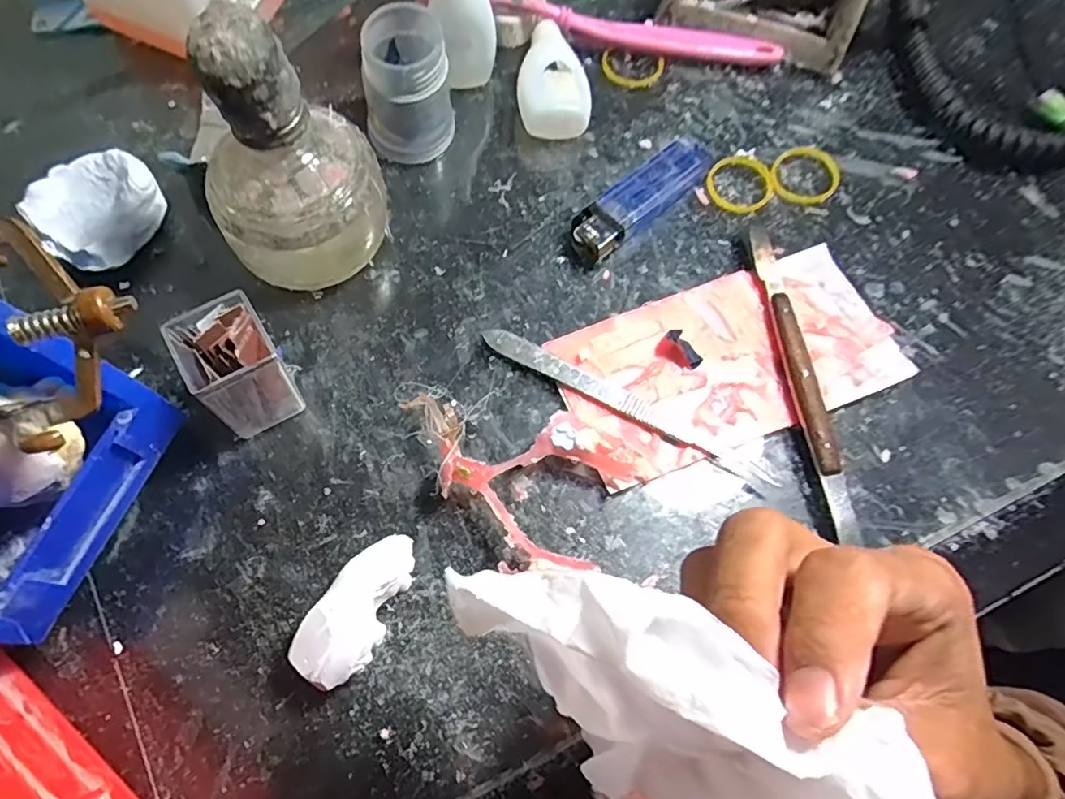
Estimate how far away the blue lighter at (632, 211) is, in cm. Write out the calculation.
Endpoints: (572, 249), (705, 149)
True size ≈ 8.1 cm
Size in the image = √((705 - 572)² + (249 - 149)²) = 166 px
Focal length ≈ 570 px
Depth = focal length · true size / size in the image = 570 · 8.1 / 166 = 27.8 cm
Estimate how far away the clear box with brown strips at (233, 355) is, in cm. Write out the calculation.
Endpoints: (199, 305), (263, 432)
True size ≈ 5.8 cm
Size in the image = √((263 - 199)² + (432 - 305)²) = 142 px
Depth = focal length · true size / size in the image = 570 · 5.8 / 142 = 23.3 cm
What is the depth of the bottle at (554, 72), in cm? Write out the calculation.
Endpoints: (550, 19), (550, 141)
True size ≈ 6.3 cm
Size in the image = 141 - 19 = 122 px
Depth = focal length · true size / size in the image = 570 · 6.3 / 122 = 29.4 cm
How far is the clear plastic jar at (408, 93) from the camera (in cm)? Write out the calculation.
Endpoints: (397, 1), (415, 164)
True size ≈ 7.9 cm
Size in the image = √((415 - 397)² + (164 - 1)²) = 164 px
Depth = focal length · true size / size in the image = 570 · 7.9 / 164 = 27.5 cm
